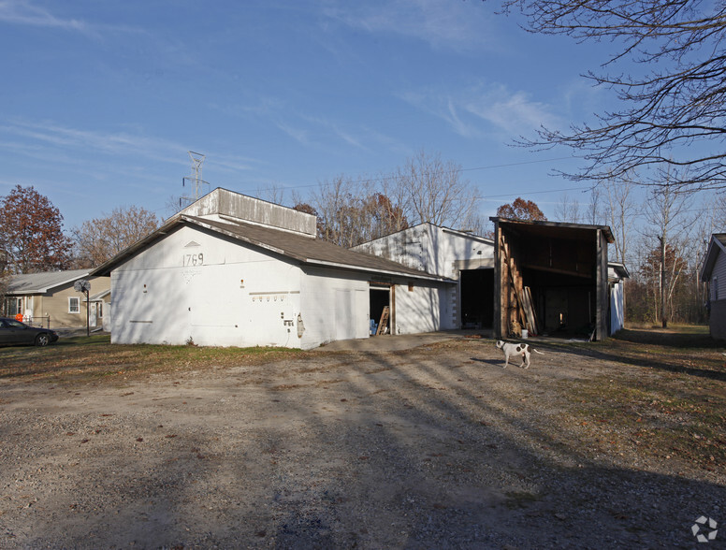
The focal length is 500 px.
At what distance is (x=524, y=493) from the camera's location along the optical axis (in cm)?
448

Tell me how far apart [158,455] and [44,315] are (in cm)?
3904

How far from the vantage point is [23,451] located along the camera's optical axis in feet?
18.9

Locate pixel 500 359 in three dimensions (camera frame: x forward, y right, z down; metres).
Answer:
(14.00, 3.87, 2.37)

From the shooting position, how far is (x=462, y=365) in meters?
13.0

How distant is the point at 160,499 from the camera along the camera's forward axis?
14.3 ft

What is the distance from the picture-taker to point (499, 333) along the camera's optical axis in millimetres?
20219

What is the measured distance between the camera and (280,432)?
21.6ft

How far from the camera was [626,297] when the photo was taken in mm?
49969

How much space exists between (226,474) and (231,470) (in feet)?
0.35

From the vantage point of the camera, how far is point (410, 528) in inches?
150

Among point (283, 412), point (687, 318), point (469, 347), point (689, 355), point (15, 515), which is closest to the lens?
point (15, 515)

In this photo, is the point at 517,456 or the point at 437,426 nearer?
the point at 517,456

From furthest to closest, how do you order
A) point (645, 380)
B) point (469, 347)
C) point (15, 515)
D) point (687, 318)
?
point (687, 318) > point (469, 347) > point (645, 380) > point (15, 515)

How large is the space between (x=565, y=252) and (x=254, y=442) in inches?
805

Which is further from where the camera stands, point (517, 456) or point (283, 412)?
point (283, 412)

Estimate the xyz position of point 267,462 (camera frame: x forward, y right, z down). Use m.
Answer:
(5.35, -1.03, 2.01)

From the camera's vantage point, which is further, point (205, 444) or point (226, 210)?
point (226, 210)

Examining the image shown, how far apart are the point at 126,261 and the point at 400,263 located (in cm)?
1419

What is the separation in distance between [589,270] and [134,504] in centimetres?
2236

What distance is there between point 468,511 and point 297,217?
2682 cm

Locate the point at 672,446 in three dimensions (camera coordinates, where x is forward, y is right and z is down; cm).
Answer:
(580, 359, 199)

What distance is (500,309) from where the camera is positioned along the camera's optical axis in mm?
20469
